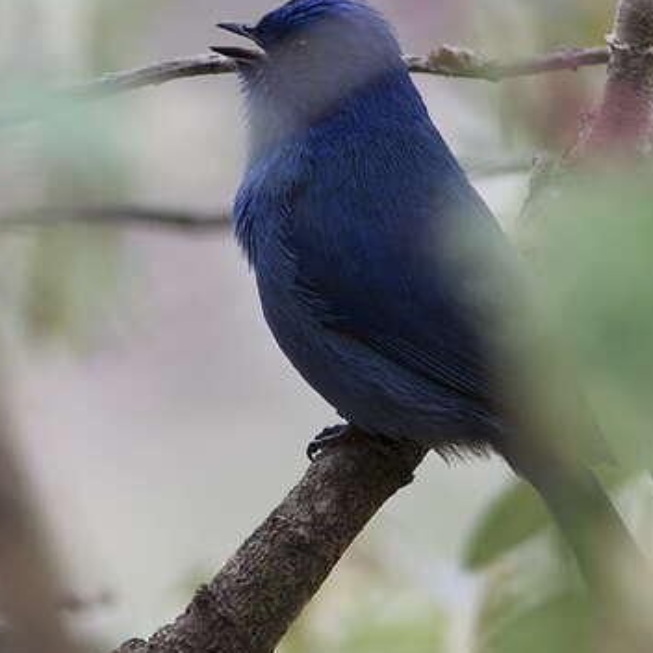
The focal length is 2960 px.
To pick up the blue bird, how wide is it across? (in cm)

Around 5 cm across.

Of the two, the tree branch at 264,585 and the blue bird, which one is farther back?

The blue bird is further away.

